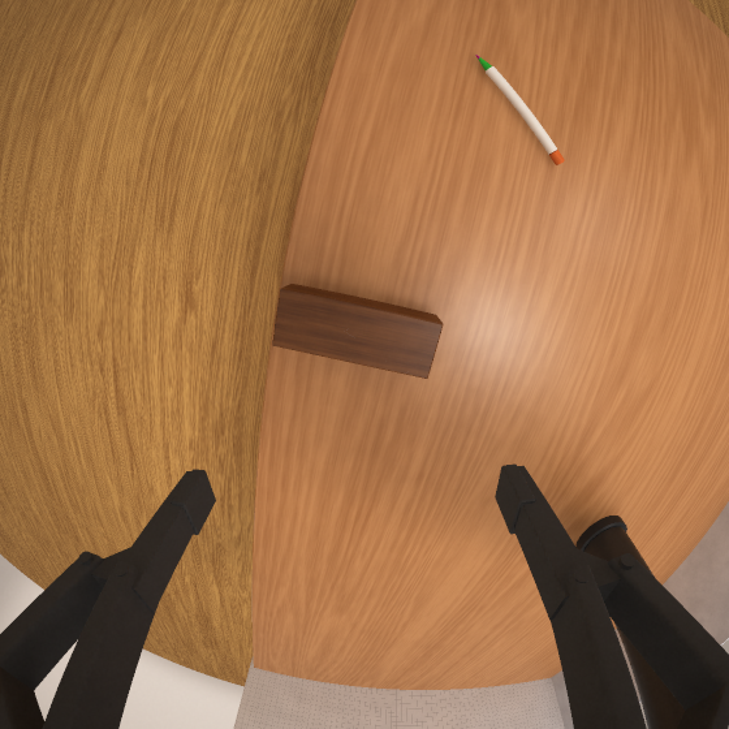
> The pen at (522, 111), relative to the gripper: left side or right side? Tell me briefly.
Confirmed: right.
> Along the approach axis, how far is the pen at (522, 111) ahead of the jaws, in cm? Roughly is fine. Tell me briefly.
21 cm or so.
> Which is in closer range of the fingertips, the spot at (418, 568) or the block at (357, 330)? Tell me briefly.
the block at (357, 330)
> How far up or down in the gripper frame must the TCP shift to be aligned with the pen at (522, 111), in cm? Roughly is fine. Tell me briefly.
21 cm up in the tool frame.
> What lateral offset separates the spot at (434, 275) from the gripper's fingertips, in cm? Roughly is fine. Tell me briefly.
6 cm right or so.
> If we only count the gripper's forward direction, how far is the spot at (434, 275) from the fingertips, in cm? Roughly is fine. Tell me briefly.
About 22 cm along the axis.
